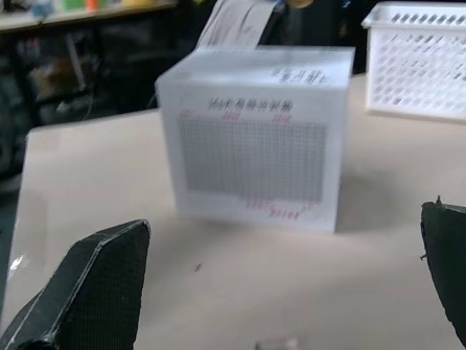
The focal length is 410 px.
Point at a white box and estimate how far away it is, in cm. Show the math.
Pixel: (254, 118)
Edges: (164, 125), (344, 140)
Span in pixels = sqrt((344 - 164)**2 + (140 - 125)**2) = 181 px
Real span ~ 16.7 cm
Distance from the camera = focal length * real span / span in pixels = 410 * 16.7 / 181 = 37.8 cm
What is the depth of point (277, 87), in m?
0.335
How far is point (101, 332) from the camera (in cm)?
7.3
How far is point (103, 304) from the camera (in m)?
0.074
